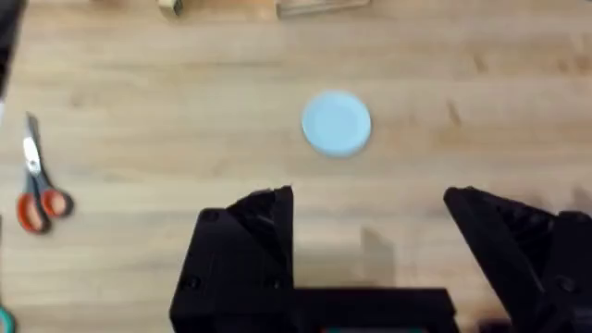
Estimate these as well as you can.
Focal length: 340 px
How far is the plate at pixel (337, 122) from the spot at (170, 107)? A rough figure will do. Around 290mm.
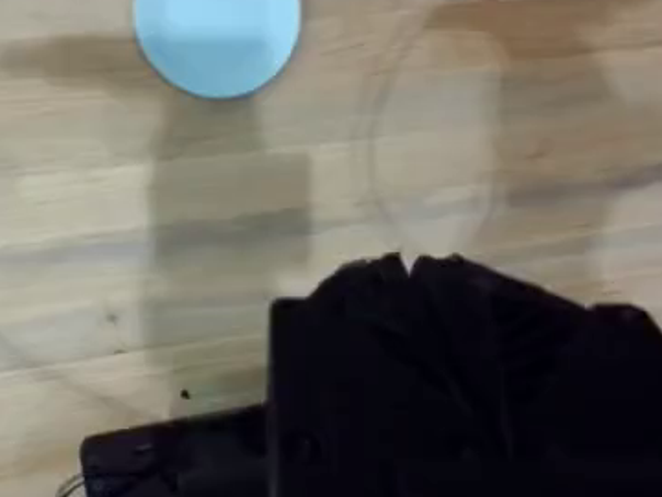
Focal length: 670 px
How far is the blue plate at pixel (216, 10) from the spot at (100, 411)? A rough figure will do. Around 304mm.
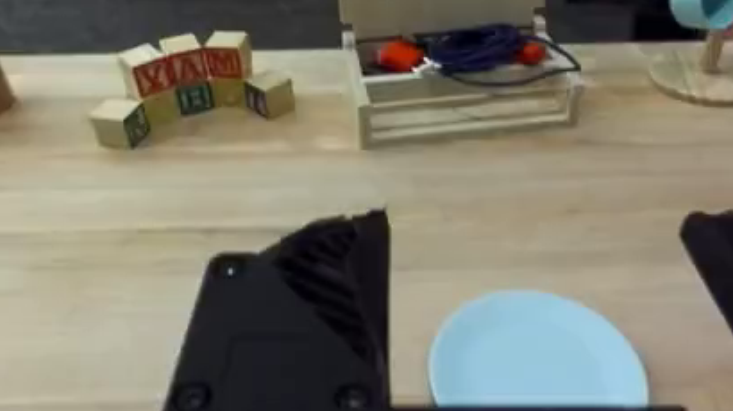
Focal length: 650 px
How far is the spot at (40, 190) from the blue plate at pixel (540, 354)? A rough figure will do. Around 386mm.
